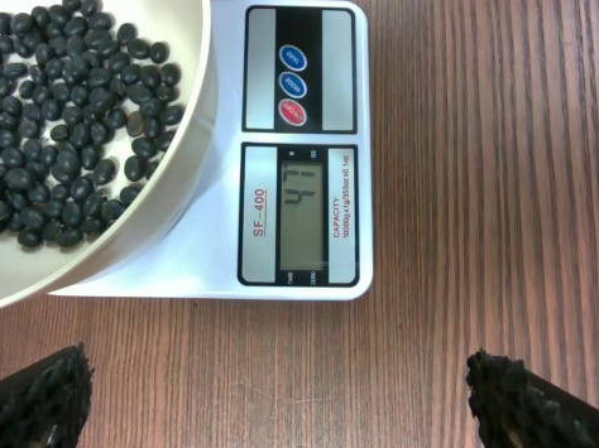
Longest side of the display — how long?
(A) 5.2 cm
(B) 3.1 cm
(C) 1.9 cm
A
Do you know how wide the display is (cm)?
2.0 cm
